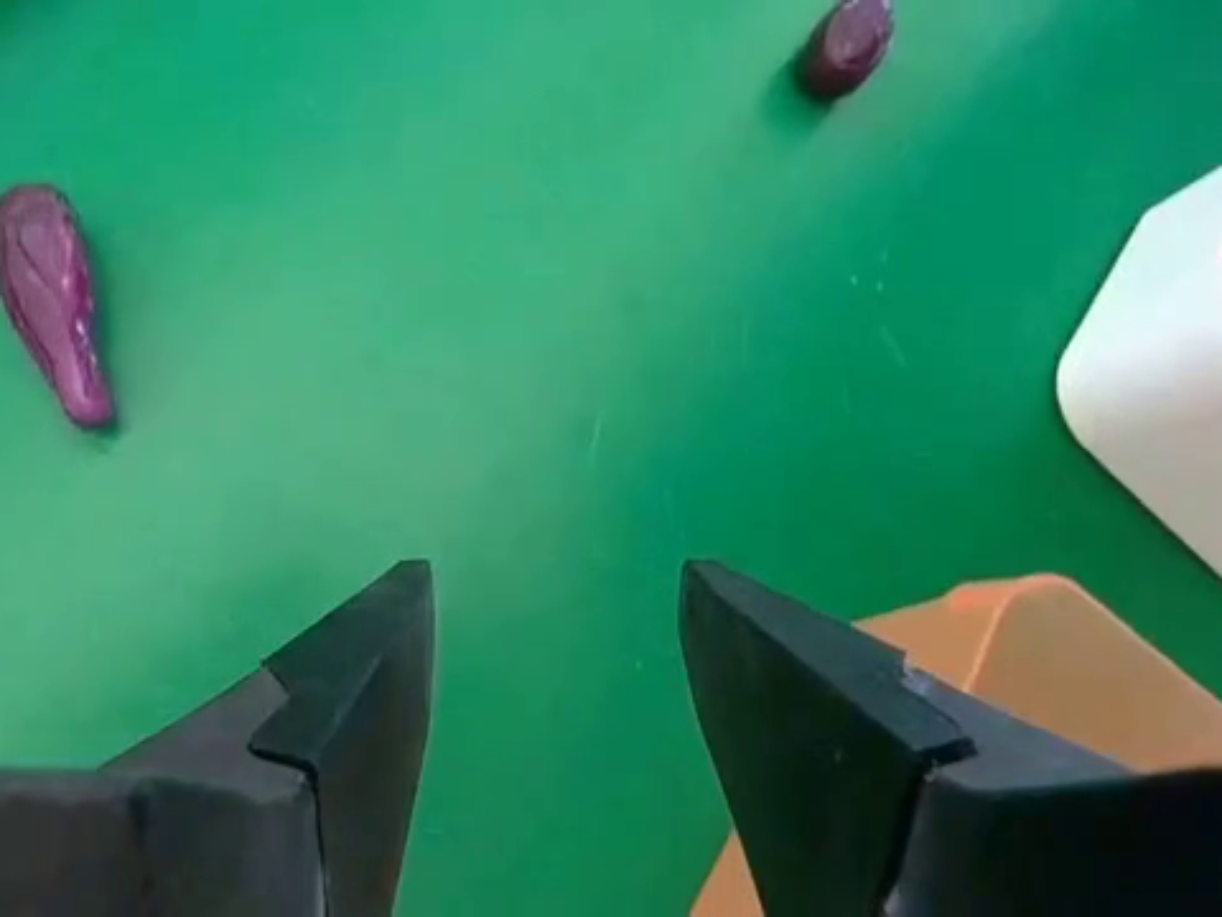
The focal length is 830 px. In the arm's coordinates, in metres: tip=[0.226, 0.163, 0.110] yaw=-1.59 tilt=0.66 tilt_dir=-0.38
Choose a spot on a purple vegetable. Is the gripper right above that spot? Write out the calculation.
Purple vegetable: pixel (54, 304)
Where the gripper would land: (414, 651)
Error right in the picture ≈ -0.092 m
Error up in the picture ≈ 0.077 m
Picture right, in the arm's axes = (cos(yaw), sin(yaw)) = (cos(-1.59), sin(-1.59)) = (-0.019, -1.000)
Picture up, in the arm's axes = (-sin(yaw), cos(yaw)) = (1.000, -0.019)
Move = error right × picture right + error up × picture up = -0.092 × (-0.019, -1.000) + 0.077 × (1.000, -0.019) = (0.079, 0.091) m
Target = tip + move = (0.226, 0.163) + (0.079, 0.091) = (0.305, 0.254) m
Length of the move = √(0.079² + 0.091²) = 0.121 m
Lined up (within 0.02 m)? 0.121 ≥ 0.02, so no
